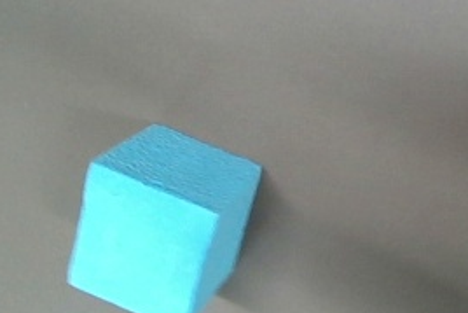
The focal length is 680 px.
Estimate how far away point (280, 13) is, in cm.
31.2
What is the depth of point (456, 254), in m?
0.319
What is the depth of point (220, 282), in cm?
34.0
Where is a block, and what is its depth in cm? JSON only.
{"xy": [161, 228], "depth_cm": 28.6}
